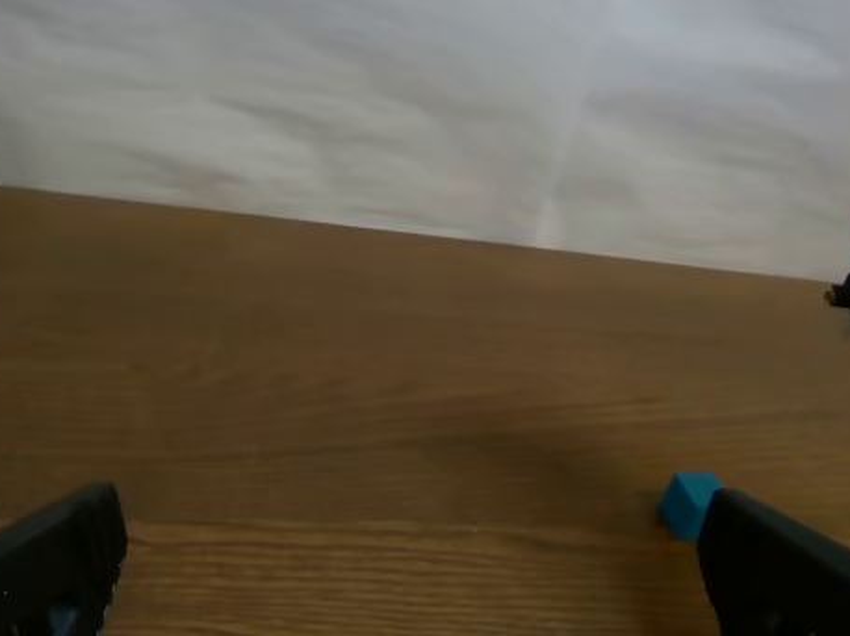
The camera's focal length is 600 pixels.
> Where is the blue cube left-right relative to the gripper fingers, and how far, in cm?
15.2 right
> How much further along its pointing direction must the tool tip go to reach the level of the blue cube, in cm? Number only.
19.9
